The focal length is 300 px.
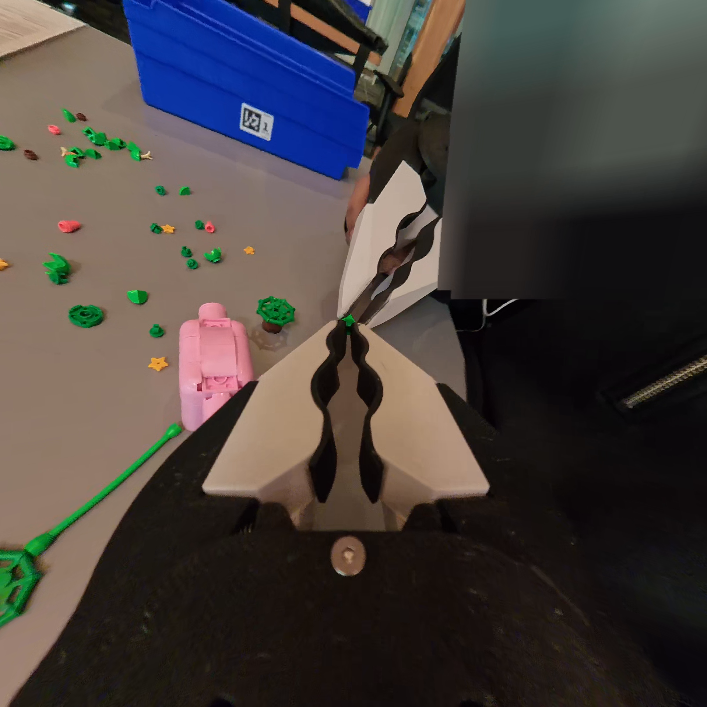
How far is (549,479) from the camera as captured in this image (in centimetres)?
21.0

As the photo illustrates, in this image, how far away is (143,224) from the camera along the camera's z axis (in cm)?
25.3

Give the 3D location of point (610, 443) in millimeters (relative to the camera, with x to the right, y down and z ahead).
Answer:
(167, 59, 193)

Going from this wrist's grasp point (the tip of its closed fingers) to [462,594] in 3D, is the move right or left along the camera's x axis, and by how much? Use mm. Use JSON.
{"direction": "right", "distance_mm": 17}

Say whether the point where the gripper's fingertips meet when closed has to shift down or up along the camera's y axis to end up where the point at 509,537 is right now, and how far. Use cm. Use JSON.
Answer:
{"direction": "down", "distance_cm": 4.9}

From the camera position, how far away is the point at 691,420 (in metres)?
0.17

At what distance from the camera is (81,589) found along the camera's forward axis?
120mm

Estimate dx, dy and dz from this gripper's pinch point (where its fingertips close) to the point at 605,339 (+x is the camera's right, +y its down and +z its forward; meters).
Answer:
(0.182, 0.004, 0.061)

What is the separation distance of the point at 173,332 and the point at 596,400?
29.7cm

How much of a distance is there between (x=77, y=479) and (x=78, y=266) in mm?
150

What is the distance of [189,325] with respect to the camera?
0.16 metres

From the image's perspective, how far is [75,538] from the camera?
0.421 ft

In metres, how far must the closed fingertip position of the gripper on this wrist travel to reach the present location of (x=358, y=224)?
0.06

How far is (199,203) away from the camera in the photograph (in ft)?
0.99

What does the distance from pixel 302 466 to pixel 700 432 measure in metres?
0.22

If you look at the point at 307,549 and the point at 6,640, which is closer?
the point at 307,549

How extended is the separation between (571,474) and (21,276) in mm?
382

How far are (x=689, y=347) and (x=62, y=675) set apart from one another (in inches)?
10.90

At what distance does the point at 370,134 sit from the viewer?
306.5 centimetres

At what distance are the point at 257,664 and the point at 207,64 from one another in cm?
51.1

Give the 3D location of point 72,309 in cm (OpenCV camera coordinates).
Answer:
(-17.3, -2.7, 18.2)

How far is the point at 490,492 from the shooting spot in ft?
0.21

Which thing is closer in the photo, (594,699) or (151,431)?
(594,699)

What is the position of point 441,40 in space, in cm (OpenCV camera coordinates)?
(60.0, -212.9, 201.6)

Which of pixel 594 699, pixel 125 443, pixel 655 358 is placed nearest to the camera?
pixel 594 699

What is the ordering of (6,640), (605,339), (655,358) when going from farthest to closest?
1. (605,339)
2. (655,358)
3. (6,640)

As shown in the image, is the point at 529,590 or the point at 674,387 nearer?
the point at 529,590
